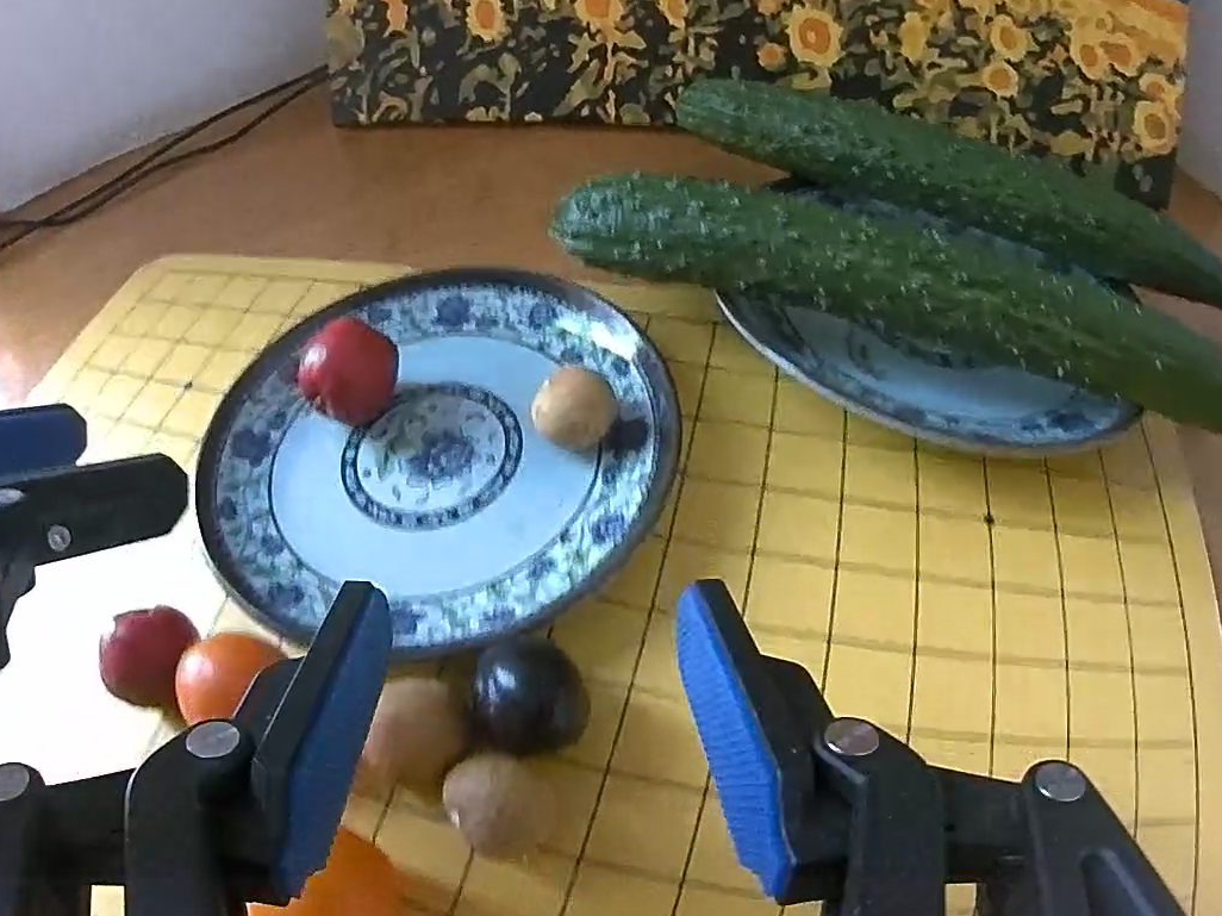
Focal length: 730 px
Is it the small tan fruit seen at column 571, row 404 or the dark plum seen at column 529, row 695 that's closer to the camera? the dark plum
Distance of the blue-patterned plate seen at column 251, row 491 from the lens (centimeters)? ~21.6 centimeters
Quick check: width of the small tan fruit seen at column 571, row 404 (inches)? ~0.9 inches
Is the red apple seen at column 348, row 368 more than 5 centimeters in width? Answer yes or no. no
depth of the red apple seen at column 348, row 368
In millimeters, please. ~216 millimeters
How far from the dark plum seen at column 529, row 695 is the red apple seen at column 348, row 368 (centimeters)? ~11.5 centimeters
